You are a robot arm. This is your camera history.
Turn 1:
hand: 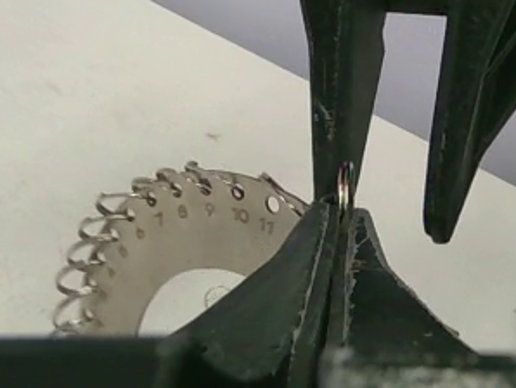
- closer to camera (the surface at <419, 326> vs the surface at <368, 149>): the surface at <419, 326>
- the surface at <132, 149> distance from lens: 57.6 cm
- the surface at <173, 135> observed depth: 60.6 cm
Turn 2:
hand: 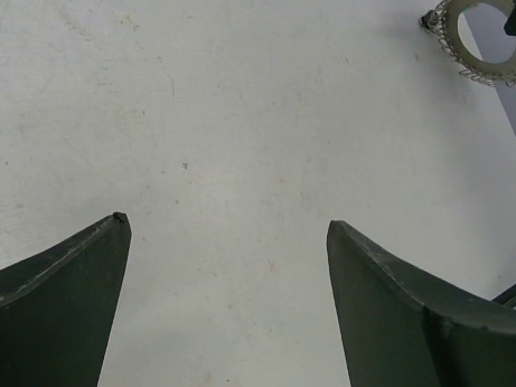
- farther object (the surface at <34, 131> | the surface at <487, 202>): the surface at <487, 202>
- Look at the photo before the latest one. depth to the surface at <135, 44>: 72.5 cm
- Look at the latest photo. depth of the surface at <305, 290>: 38.1 cm
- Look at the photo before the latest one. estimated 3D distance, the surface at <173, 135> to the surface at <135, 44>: 16.8 cm
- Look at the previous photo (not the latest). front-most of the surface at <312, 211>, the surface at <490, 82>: the surface at <312, 211>
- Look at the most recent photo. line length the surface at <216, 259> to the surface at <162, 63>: 16.8 cm
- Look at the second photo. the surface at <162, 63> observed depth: 35.9 cm
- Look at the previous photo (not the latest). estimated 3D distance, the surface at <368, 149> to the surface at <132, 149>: 23.0 cm
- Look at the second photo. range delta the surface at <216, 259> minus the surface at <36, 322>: 25.5 cm
